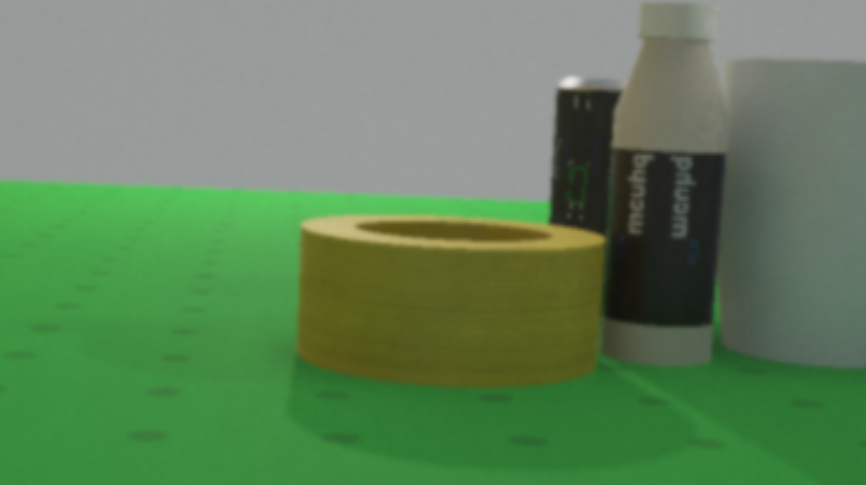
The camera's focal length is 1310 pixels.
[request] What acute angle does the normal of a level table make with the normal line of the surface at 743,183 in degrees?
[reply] 88
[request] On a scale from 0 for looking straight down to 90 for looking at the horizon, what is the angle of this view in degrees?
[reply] 84
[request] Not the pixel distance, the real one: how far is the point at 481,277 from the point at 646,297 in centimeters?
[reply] 9
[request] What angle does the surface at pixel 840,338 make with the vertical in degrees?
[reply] 9
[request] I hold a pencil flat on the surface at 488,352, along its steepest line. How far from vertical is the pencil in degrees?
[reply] 0
